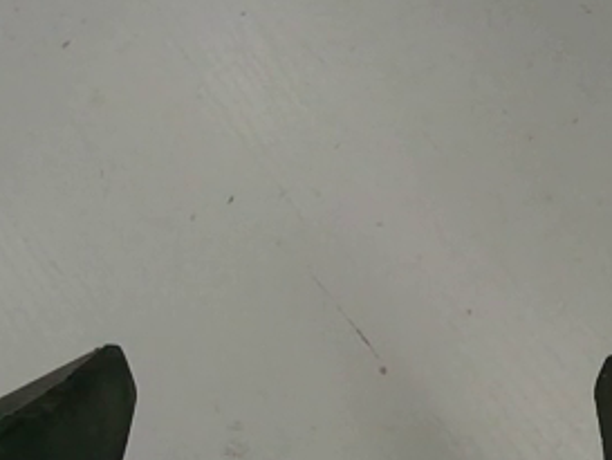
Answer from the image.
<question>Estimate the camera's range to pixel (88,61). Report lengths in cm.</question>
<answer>Approximately 35.9 centimeters</answer>
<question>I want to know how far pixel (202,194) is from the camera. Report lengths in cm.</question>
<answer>Approximately 32.8 centimeters</answer>
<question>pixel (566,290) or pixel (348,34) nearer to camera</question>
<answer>Pixel (566,290)</answer>
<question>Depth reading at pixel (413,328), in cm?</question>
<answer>Approximately 29.4 centimeters</answer>
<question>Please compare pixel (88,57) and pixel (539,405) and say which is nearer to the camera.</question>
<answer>Pixel (539,405)</answer>
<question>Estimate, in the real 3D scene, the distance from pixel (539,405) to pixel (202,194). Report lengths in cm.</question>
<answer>Approximately 14.2 centimeters</answer>
